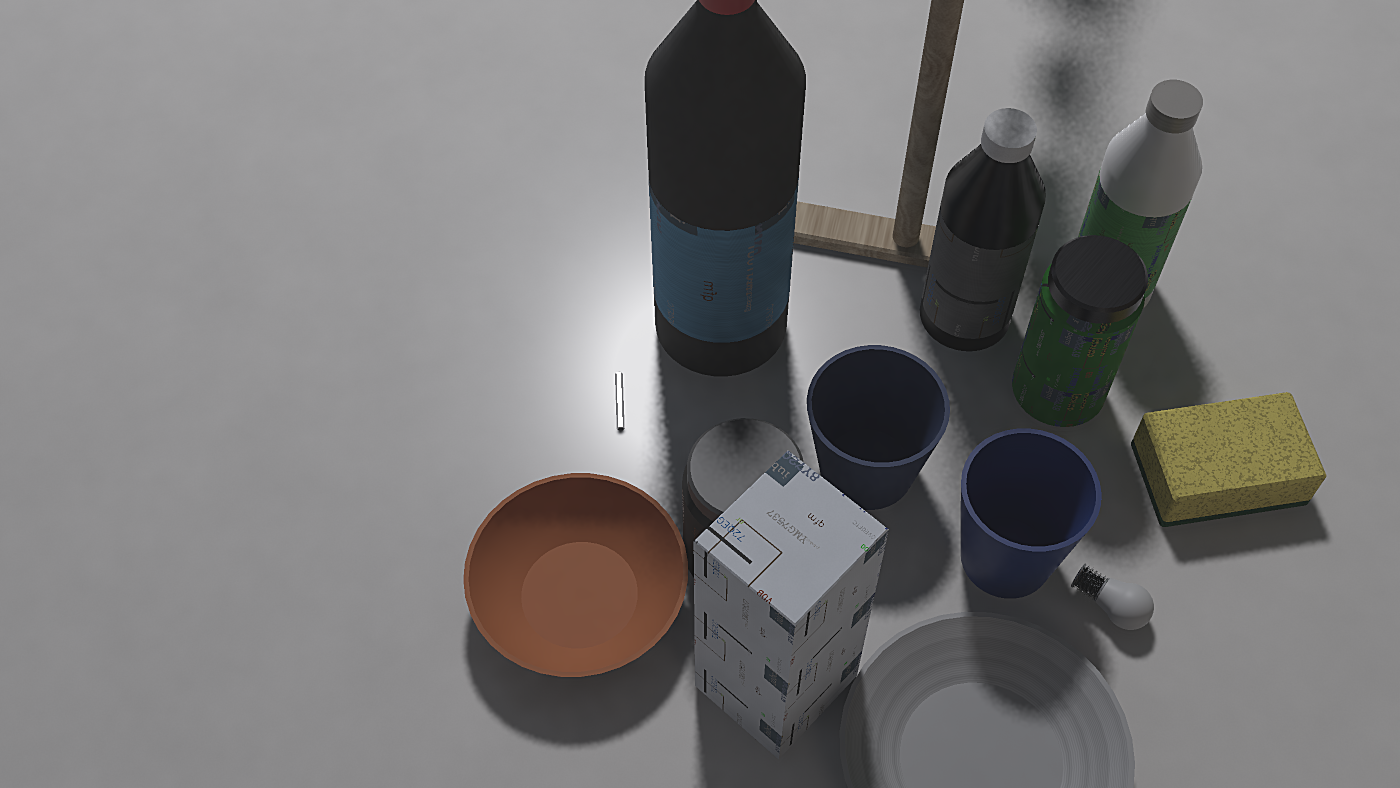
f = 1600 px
The jar near (x=1079, y=330) — depth, in cm?
About 92.8 cm from the camera.
Depth of the bowl near (x=575, y=574) from the viewer, in cm?
I'd estimate 96.5 cm.
Could you estimate how much farther the spot at pixel (x=1080, y=219) is from the camera than the spot at pixel (x=501, y=731), in cm?
Just about 19.5 cm.
How far off is the cup near (x=1023, y=509) from whoever took this picture, in cm?
I'd say 97.4 cm.
